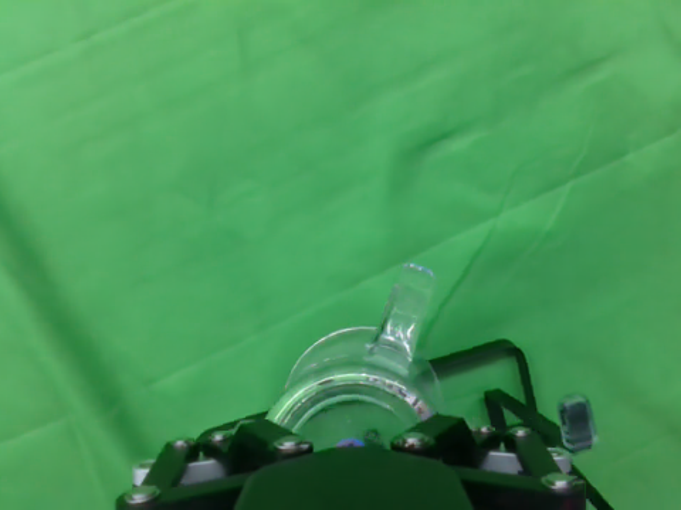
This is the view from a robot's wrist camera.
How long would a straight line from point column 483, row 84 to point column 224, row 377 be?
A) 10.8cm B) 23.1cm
B
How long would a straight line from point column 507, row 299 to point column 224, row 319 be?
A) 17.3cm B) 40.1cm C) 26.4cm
A
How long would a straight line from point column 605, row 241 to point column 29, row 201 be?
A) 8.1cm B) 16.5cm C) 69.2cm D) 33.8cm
D
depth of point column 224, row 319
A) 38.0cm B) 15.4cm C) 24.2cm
A
